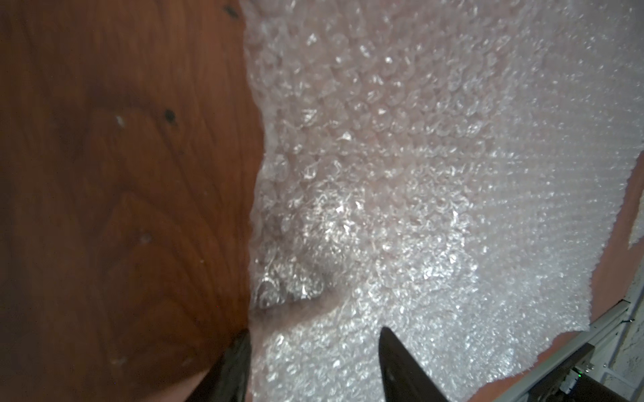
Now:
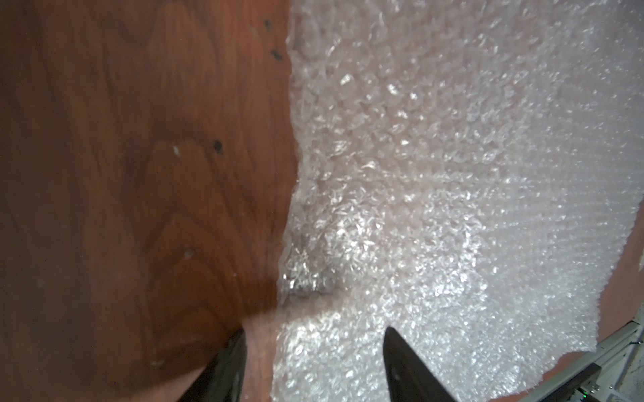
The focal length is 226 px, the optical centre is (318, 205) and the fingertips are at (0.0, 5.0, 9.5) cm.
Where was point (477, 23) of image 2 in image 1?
out of view
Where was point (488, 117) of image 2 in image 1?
[471, 86]
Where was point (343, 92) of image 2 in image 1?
[310, 54]
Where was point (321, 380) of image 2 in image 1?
[305, 372]
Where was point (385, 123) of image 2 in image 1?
[359, 89]
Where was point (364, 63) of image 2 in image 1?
[331, 21]
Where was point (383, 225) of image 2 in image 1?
[364, 204]
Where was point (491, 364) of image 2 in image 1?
[485, 348]
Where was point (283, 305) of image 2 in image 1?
[258, 292]
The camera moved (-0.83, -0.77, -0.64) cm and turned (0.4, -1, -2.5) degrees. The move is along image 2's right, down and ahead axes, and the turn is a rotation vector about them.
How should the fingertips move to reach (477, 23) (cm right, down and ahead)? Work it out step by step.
Same point in image 1: out of view, so can't triangulate
Depth by eye ≈ 9.4 cm
Right of the camera ≈ 6.7 cm
Down from the camera ≈ -7.2 cm
From the fingertips = (right, down, depth) - fingertips = (6.7, -7.2, 9.4) - (0.0, 5.0, 9.5) = (6.7, -12.2, -0.1) cm
Between the fingers? no
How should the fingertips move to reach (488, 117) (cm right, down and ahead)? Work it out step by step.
Same point in image 1: (471, 86)
Lens distortion: small
Without the rotation = (471, 86) rotated by (-0.4, 1, 2.5) degrees = (481, 93)
Shift in y = 93 - 117 = -24 px
Pixels from centre = 93 - 205 = -112 px
Depth = (focal length × move down - pixels from centre × move ahead) / shift = (226 × (-0.77) - (-112) × (-0.64)) / (-24) = (-174.02 - 71.68) / (-24) = -245.7 / (-24) = 10.2 cm
Right of the camera ≈ 7.8 cm
Down from the camera ≈ -3.7 cm
From the fingertips = (right, down, depth) - fingertips = (7.8, -3.7, 10.2) - (0.0, 5.0, 9.5) = (7.8, -8.7, 0.7) cm
Between the fingers? no
